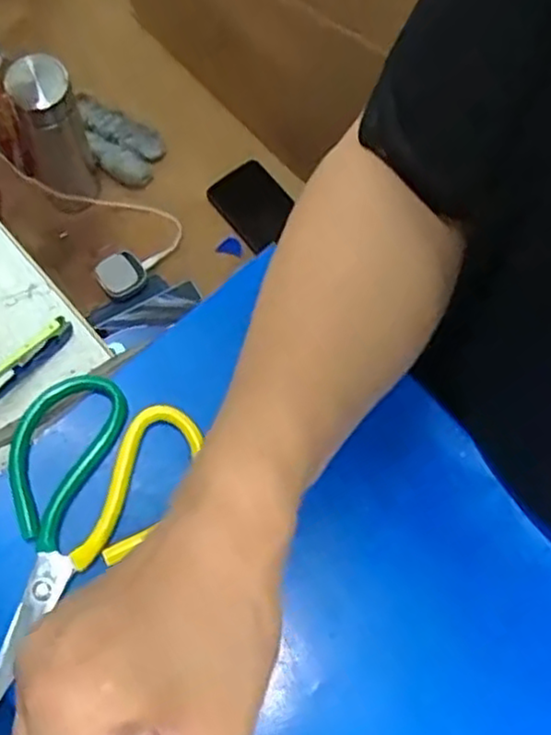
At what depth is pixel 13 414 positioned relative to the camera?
0.43 m

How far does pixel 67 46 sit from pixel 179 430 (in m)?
0.95

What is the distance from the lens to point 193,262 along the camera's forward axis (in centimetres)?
93.0

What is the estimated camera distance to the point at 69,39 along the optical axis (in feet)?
3.67

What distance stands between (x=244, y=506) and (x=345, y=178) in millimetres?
175

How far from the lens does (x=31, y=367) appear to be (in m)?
0.43

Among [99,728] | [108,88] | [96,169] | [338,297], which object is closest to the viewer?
[99,728]

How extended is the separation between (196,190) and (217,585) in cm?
80.9

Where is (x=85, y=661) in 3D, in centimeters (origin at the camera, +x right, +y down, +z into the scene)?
(-5.9, 9.2, 20.6)

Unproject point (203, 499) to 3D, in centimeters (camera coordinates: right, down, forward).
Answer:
(-2.6, 4.7, 24.3)

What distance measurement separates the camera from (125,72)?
126.1 centimetres

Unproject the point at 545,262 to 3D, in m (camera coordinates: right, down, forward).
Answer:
(0.145, -0.055, 0.401)

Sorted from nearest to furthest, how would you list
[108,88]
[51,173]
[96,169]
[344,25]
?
[344,25] → [51,173] → [96,169] → [108,88]

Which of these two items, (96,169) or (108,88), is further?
(108,88)

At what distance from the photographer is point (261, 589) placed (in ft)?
0.75

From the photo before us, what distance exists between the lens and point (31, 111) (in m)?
0.75

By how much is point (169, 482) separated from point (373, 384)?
5.44 inches

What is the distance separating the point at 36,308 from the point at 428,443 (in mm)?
265

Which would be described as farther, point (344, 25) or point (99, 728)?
point (344, 25)

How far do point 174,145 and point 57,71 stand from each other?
0.794 ft

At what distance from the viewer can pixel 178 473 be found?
1.302 ft

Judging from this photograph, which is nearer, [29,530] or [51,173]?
[29,530]

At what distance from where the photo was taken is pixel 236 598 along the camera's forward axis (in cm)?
22.2
